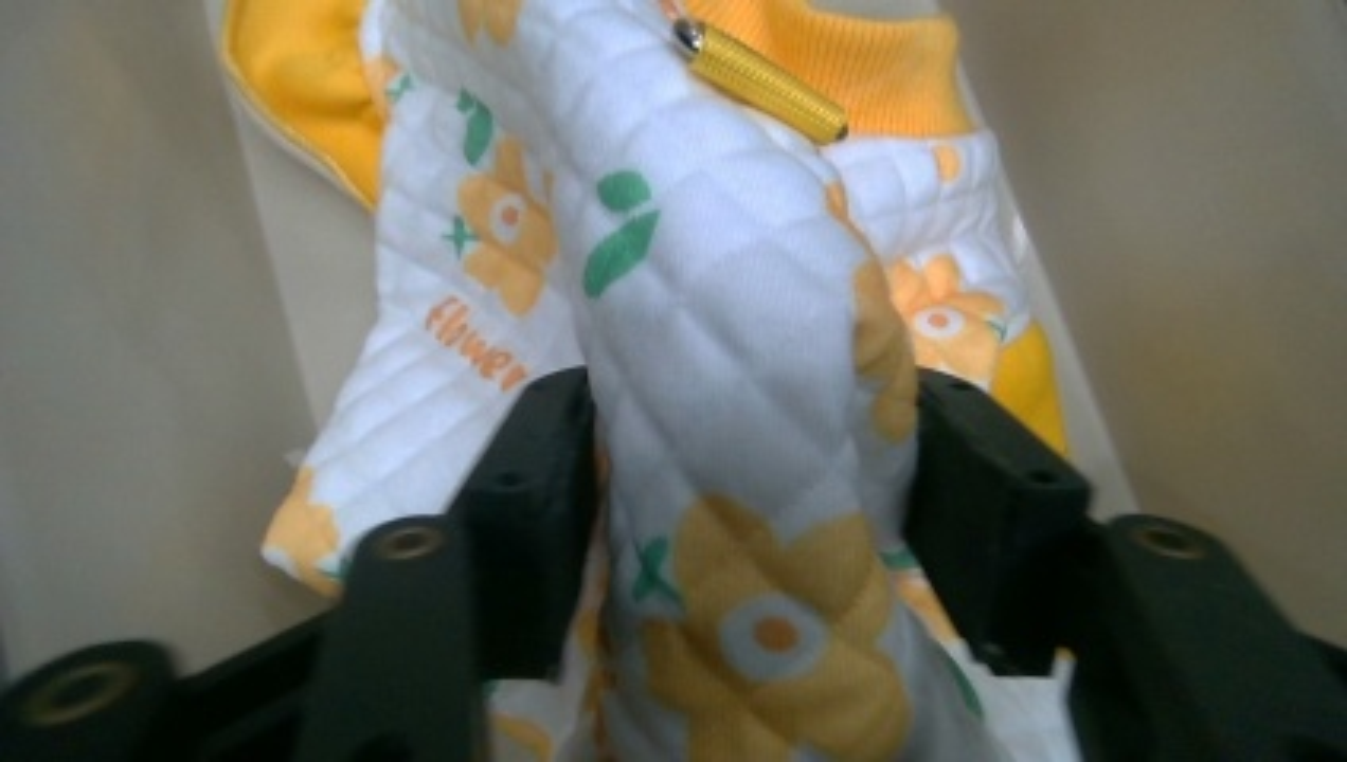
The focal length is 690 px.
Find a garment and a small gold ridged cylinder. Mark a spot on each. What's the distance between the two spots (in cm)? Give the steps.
Garment: pixel (624, 230), depth ≈ 7.3 cm
Small gold ridged cylinder: pixel (725, 61), depth ≈ 8.1 cm
Offset in the image plane ≈ 2.4 cm
Depth offset = 8.1 - 7.3 = 0.8 cm
Distance = sqrt(offset in the image plane^2 + depth offset^2) = sqrt(2.4^2 + 0.8^2) = 2.5 cm
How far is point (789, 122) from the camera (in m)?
0.081
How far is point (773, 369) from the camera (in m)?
0.062
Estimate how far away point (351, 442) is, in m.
0.120
